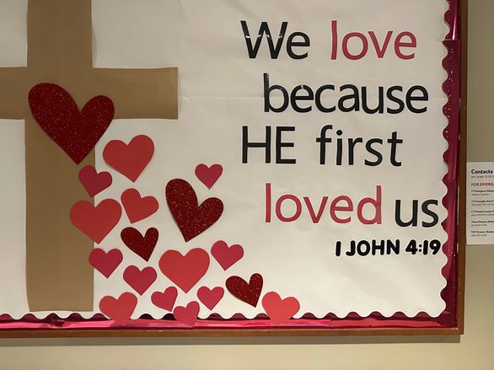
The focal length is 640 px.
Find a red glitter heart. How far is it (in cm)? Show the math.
Location: (70, 118)
Opposite edges: (28, 93), (101, 136)
Apparent size = sqrt((101 - 28)^2 + (136 - 93)^2) = 85 px
Physical size: about 27.2 cm
Distance = focal length * physical size / apparent size = 640 * 27.2 / 85 = 204.8 cm
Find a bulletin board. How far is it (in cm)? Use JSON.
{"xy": [184, 149], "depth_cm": 206.3}
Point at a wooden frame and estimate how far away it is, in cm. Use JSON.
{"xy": [183, 334], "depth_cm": 207.7}
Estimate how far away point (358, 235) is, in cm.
207.7
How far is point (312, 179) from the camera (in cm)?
207.2
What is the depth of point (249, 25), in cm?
205.7
